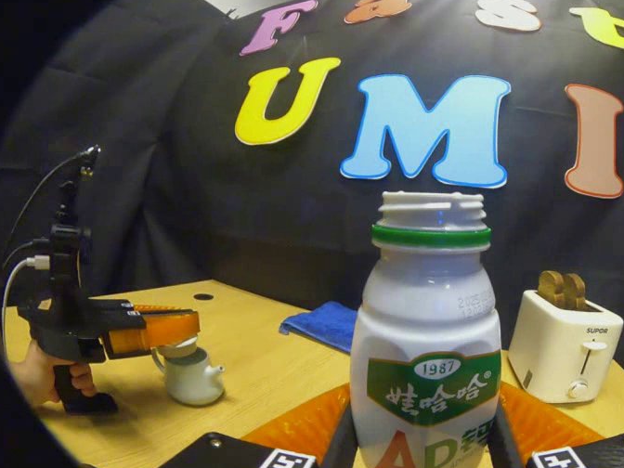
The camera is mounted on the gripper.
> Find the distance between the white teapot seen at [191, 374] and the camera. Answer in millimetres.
294 millimetres
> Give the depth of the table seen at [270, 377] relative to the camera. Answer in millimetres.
404 millimetres
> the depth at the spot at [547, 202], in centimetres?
44.2 centimetres
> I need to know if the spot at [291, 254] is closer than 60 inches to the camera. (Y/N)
Y
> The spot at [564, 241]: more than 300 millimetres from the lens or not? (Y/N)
Y
